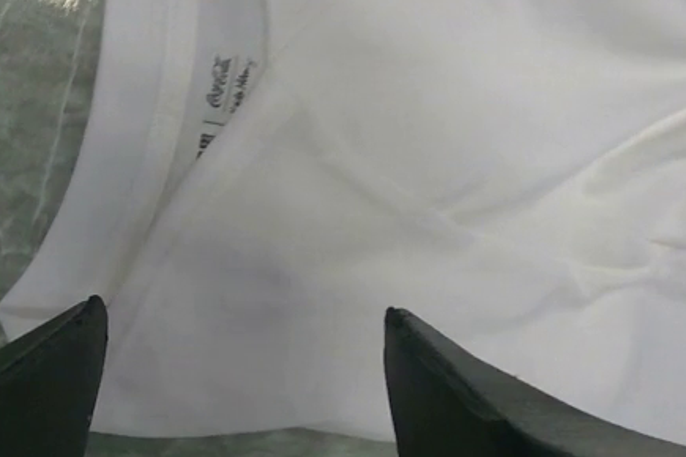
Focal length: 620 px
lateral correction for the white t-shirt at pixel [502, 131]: Right 101 millimetres.
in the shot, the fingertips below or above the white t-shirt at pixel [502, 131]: Below.
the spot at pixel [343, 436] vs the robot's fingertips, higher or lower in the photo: Lower.
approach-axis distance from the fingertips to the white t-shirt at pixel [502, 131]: 118 millimetres.
